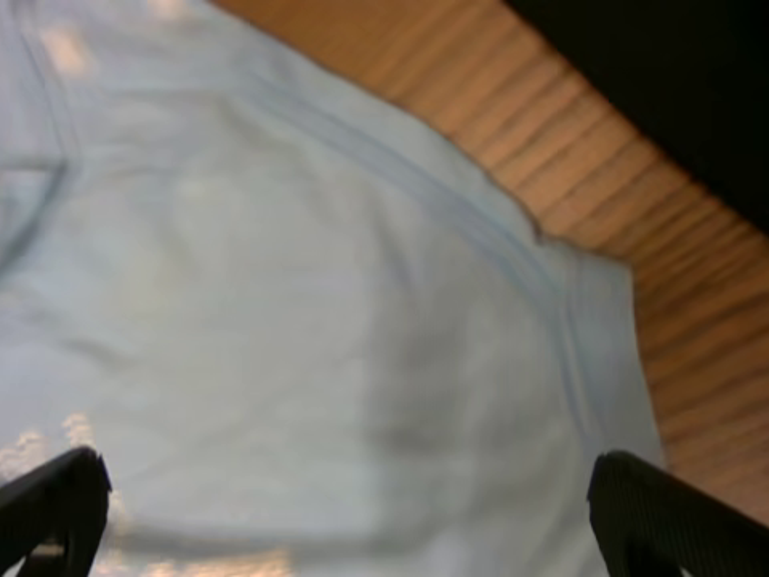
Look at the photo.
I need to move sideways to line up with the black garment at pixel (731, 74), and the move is 107 millimetres right.
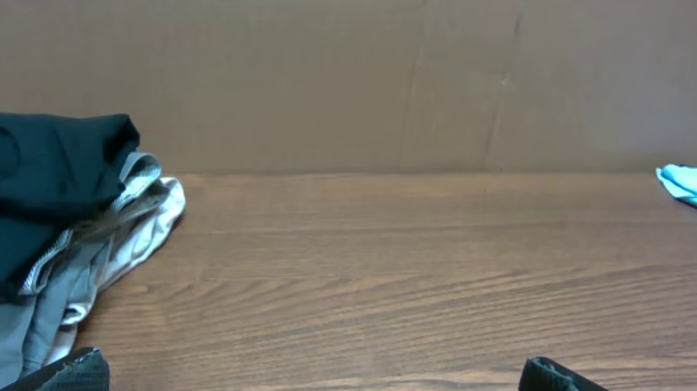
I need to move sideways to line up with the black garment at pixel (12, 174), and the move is 203 millimetres left.
